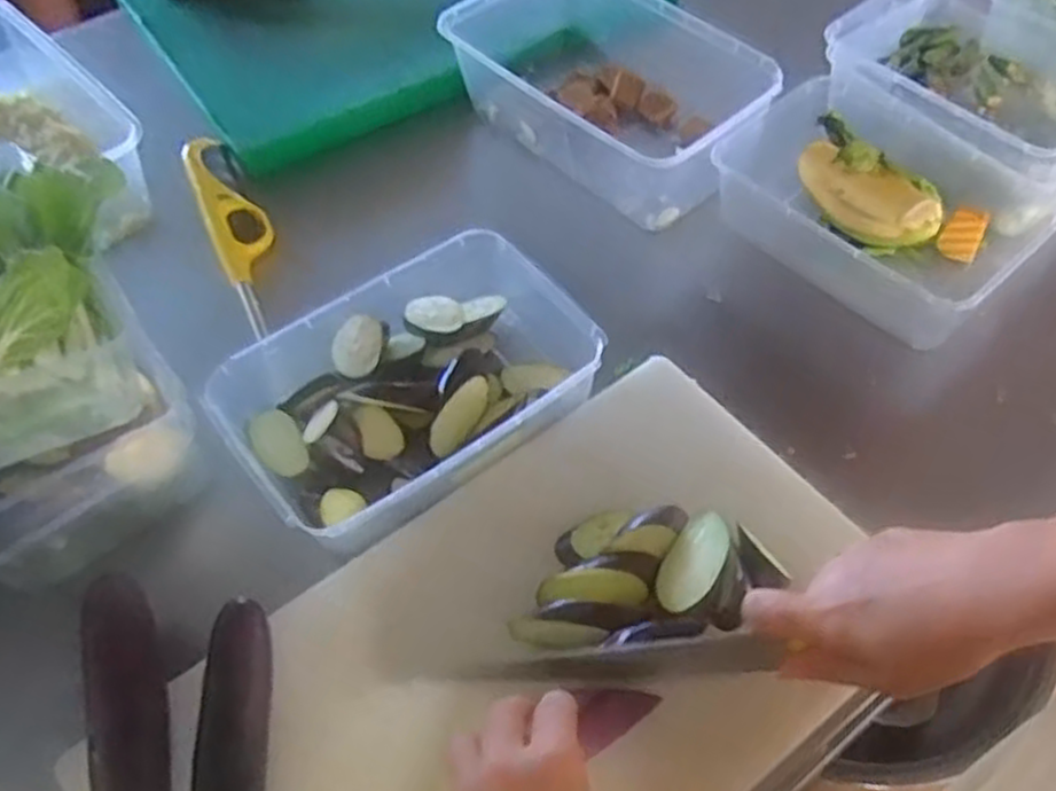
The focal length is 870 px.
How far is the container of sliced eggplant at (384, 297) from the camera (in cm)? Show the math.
Edges: (254, 485), (557, 284)
Real size ≈ 23.8 cm
Size in pixels = √((557 − 254)² + (485 − 284)²) = 364 px
Distance = focal length × real size / size in pixels = 870 × 23.8 / 364 = 56.9 cm
